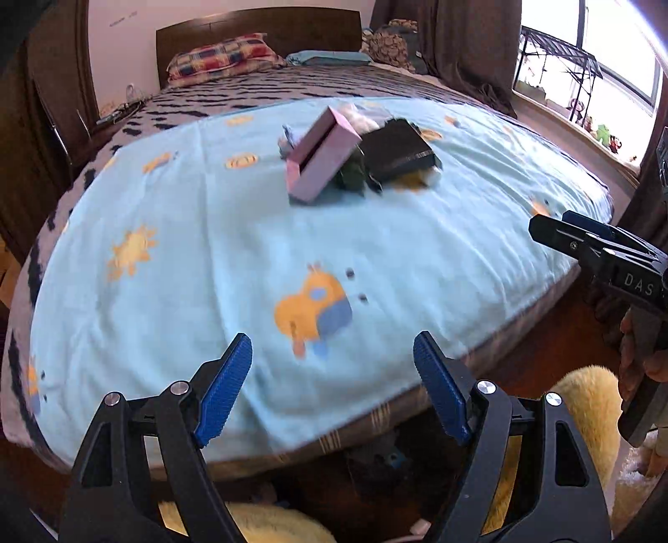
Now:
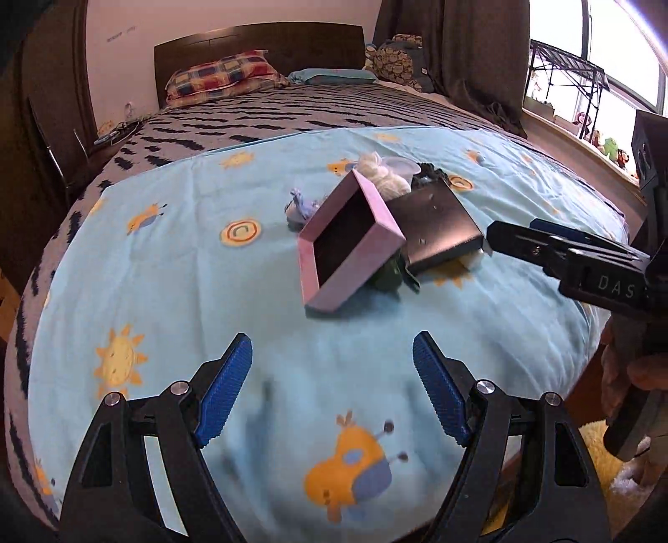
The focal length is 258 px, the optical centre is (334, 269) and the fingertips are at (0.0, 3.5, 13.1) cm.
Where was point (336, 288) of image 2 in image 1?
[312, 178]
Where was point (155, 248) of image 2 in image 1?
[168, 179]
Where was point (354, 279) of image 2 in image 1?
[324, 171]
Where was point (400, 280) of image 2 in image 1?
[364, 183]
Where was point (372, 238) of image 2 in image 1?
[337, 136]
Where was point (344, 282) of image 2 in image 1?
[317, 173]
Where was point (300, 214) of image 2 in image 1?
[290, 145]
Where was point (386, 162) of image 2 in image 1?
[362, 112]
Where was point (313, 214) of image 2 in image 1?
[299, 142]
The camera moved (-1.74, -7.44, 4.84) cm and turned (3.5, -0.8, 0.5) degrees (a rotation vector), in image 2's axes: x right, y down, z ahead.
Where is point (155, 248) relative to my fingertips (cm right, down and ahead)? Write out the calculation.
In image 1: (168, 179)
Lens distortion: too large to triangulate
Depth ≈ 22.2 cm
Right of the camera ≈ -18.7 cm
Down from the camera ≈ -2.2 cm
Offset = (right, down, depth) − fingertips = (-18.7, -2.2, 22.2) − (0.0, 3.5, 13.1) = (-18.7, -5.7, 9.1) cm
Between the fingers? no
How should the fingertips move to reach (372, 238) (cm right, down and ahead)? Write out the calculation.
In image 1: (337, 136)
Lens distortion: too large to triangulate
Depth ≈ 13.6 cm
Right of the camera = (x − centre x) × depth ÷ focal length = (372 − 334) × 13.6 ÷ 258 = 2.0 cm
Down from the camera = (y − centre y) × depth ÷ focal length = (238 − 269) × 13.6 ÷ 258 = -1.6 cm
Offset = (right, down, depth) − fingertips = (2.0, -1.6, 13.6) − (0.0, 3.5, 13.1) = (2.0, -5.1, 0.5) cm
Between the fingers? no
